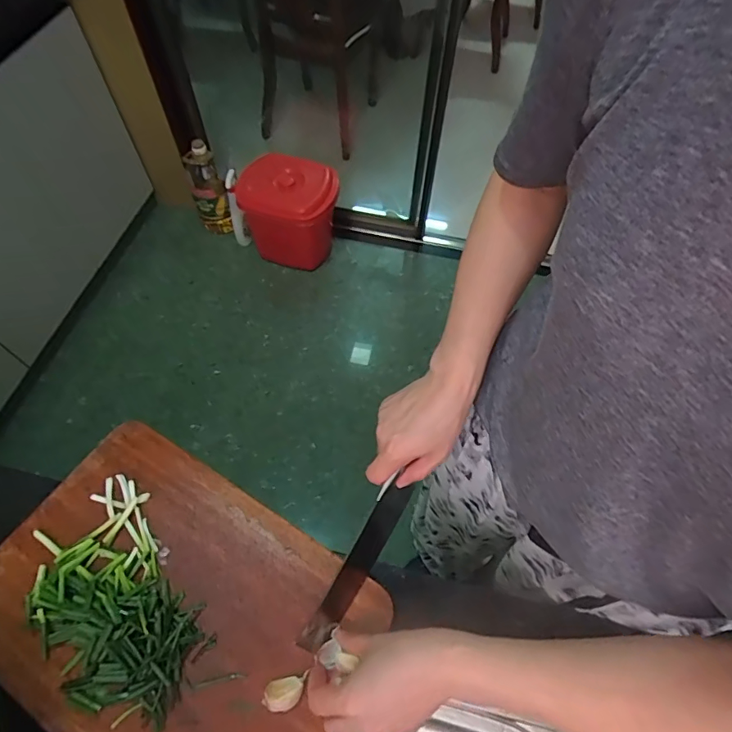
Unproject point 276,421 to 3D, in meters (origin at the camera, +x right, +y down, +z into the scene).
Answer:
(-0.281, 0.173, 1.455)

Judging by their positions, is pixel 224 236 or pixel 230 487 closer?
pixel 230 487

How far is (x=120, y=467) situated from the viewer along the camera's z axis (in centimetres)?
55.1

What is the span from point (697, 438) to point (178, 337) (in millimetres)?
1558

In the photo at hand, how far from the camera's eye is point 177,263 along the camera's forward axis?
1.747 m

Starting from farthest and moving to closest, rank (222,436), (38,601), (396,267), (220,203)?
(396,267) > (220,203) > (222,436) > (38,601)

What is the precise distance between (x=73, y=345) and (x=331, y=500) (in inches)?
38.13

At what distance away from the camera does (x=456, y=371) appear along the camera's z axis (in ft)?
1.451

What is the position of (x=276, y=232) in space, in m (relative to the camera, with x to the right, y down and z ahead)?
(-0.310, -0.461, 1.610)

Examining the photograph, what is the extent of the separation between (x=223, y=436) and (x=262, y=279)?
2.076 feet

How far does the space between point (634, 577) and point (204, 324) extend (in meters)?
1.472

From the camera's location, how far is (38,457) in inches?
51.86

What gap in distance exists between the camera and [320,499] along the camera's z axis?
4.377ft

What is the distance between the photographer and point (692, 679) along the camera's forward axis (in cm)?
27.9

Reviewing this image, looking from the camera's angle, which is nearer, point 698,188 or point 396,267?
point 698,188

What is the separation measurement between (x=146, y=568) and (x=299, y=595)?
0.167 m

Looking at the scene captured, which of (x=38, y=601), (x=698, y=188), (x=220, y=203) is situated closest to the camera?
(x=698, y=188)

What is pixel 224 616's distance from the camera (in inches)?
18.98

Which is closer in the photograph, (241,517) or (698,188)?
(698,188)

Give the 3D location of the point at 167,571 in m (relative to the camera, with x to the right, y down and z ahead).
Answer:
(-0.215, 0.222, 0.502)

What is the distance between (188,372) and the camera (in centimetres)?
152.3

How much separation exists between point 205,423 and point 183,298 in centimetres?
46.6

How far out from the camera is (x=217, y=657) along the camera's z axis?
466 millimetres
